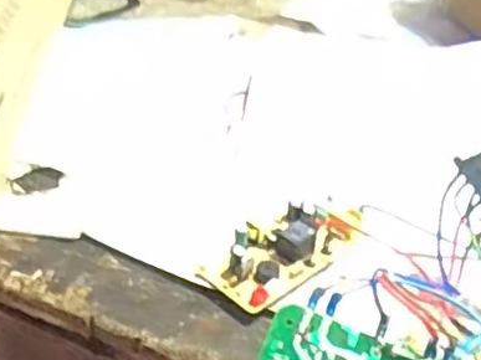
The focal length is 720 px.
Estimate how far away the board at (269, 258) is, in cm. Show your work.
Edge pixels: (228, 300), (355, 210)
True size ≈ 9.1 cm
Apparent size = √((355 - 228)² + (300 - 210)²) = 156 px
Depth = focal length × true size / apparent size = 720 × 9.1 / 156 = 42.0 cm
